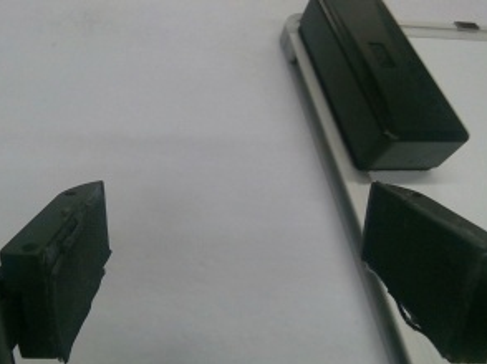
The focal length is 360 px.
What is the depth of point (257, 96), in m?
0.23
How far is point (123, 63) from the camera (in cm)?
22.3
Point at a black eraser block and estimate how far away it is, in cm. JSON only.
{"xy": [400, 124], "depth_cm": 17.6}
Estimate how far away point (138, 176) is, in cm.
18.2
